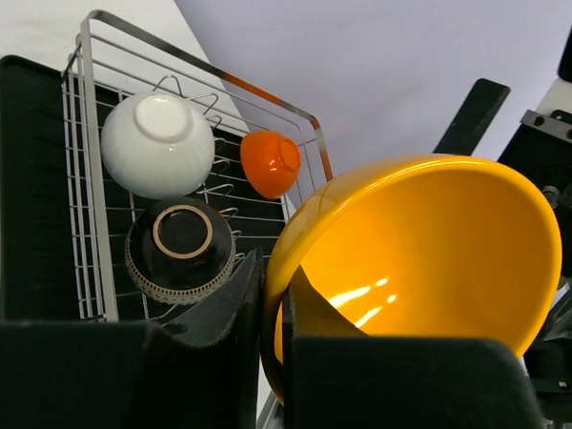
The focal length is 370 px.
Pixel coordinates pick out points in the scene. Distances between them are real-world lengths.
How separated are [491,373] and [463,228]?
0.133m

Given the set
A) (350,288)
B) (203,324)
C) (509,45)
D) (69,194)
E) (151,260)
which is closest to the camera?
(203,324)

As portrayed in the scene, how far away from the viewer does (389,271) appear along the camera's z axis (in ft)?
0.573

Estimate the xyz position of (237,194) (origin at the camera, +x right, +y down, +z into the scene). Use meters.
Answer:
(-0.072, -0.029, 0.565)

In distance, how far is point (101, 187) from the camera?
29.4 cm

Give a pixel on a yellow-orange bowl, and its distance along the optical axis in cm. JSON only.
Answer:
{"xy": [435, 262], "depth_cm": 16.7}

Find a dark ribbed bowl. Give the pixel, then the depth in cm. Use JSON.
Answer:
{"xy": [183, 248], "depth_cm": 33.7}

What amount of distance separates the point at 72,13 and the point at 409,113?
0.526 m

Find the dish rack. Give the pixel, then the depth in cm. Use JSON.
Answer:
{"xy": [91, 129], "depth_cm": 30.2}

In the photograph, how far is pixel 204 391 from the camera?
5.0 centimetres

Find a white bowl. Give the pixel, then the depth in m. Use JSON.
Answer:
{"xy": [157, 142], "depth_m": 0.352}

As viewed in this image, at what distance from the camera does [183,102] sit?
37.9 centimetres

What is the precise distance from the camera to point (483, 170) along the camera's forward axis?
112mm

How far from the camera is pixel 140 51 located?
542 mm

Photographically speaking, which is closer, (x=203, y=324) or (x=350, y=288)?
(x=203, y=324)

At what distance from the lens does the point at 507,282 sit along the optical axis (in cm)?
14.9

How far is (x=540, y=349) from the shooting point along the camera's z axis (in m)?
0.433

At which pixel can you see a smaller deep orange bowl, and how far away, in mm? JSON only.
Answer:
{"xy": [271, 163], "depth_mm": 568}

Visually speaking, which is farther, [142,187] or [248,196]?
[248,196]

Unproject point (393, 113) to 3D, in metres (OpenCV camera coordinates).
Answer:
(0.191, -0.179, 0.661)

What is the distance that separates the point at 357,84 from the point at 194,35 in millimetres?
336

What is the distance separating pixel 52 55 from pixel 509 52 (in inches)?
24.58
